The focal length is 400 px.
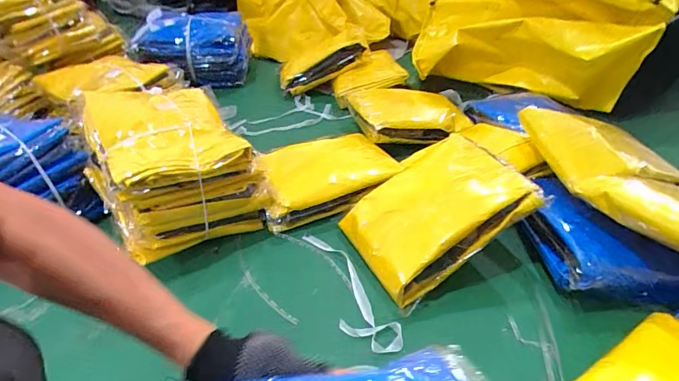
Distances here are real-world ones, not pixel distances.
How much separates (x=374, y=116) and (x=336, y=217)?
0.31 metres

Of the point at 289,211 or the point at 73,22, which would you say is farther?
the point at 73,22

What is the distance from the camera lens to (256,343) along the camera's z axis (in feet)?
1.20

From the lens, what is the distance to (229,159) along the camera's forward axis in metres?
0.74

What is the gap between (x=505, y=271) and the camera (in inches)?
30.08

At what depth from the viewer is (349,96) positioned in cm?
117.0

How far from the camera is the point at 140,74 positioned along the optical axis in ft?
3.70

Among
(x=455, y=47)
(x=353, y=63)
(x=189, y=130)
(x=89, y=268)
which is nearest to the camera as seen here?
(x=89, y=268)

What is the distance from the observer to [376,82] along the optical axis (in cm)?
126.8

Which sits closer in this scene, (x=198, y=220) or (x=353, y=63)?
(x=198, y=220)

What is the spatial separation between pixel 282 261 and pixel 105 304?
1.589 feet

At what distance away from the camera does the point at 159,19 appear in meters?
1.47

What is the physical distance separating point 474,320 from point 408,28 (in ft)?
5.81

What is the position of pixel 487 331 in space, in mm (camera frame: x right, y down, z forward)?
(257, 246, 691)

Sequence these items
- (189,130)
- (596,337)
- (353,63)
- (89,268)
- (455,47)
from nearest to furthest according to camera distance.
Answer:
(89,268), (596,337), (189,130), (455,47), (353,63)

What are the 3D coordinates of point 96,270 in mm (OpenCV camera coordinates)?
(-204, 67, 334)

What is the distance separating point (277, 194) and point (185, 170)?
7.68 inches

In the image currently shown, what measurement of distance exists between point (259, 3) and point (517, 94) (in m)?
1.17

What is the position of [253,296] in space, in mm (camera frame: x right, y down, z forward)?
(-160, 199, 744)

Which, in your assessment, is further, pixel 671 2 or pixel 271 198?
pixel 671 2

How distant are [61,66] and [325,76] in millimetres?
800

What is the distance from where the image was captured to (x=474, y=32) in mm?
1153

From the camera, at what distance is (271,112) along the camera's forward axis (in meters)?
1.33
